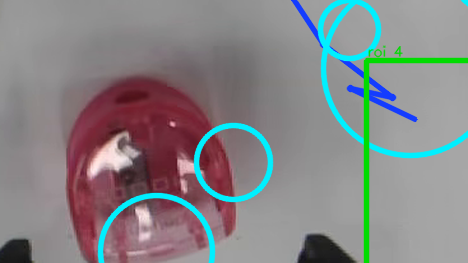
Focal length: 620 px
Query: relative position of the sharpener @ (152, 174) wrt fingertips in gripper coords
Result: 0.2 cm to the left, 0.8 cm up, 1.8 cm forward
